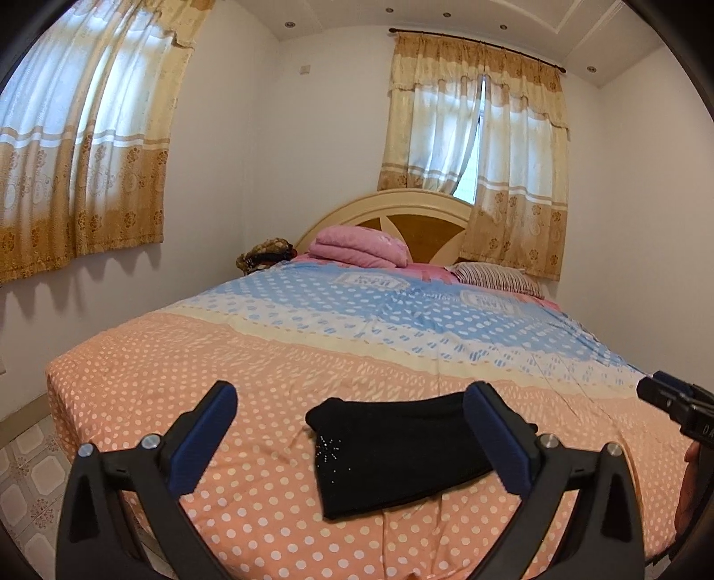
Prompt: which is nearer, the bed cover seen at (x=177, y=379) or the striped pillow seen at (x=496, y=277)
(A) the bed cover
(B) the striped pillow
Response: (A) the bed cover

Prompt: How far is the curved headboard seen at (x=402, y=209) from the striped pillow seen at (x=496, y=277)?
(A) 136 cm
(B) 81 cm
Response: (B) 81 cm

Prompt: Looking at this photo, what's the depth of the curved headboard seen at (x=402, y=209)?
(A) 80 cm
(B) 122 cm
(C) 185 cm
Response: (C) 185 cm

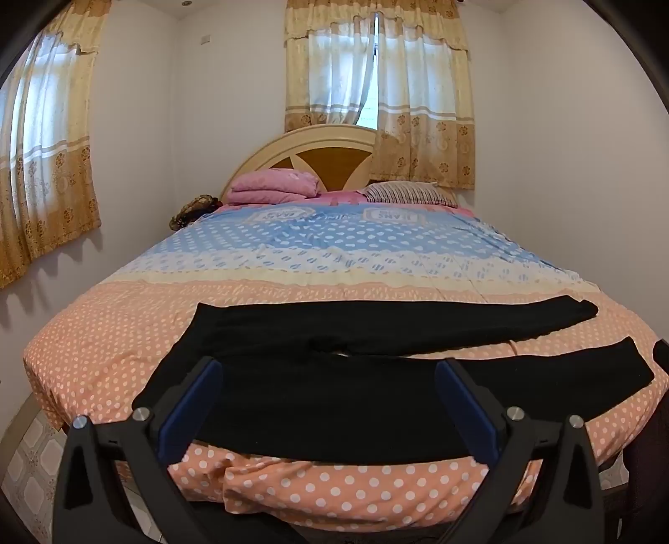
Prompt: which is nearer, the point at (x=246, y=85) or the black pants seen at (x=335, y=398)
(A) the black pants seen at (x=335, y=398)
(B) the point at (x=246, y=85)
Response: (A) the black pants seen at (x=335, y=398)

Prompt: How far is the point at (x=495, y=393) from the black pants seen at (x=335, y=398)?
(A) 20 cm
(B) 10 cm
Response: (A) 20 cm

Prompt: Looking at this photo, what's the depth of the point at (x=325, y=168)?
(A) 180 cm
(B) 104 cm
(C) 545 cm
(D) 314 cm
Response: (A) 180 cm

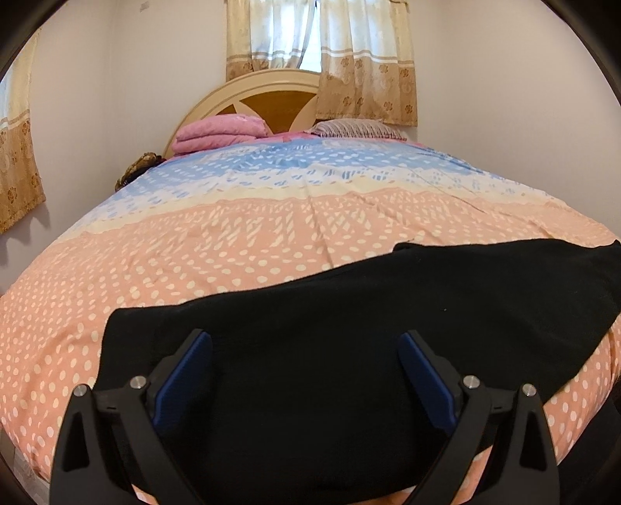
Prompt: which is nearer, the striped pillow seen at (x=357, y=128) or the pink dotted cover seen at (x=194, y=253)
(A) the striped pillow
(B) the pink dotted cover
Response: (B) the pink dotted cover

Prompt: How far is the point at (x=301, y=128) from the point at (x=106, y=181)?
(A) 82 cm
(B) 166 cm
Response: (B) 166 cm

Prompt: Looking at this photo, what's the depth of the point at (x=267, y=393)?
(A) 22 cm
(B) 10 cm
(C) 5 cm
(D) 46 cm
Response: (B) 10 cm

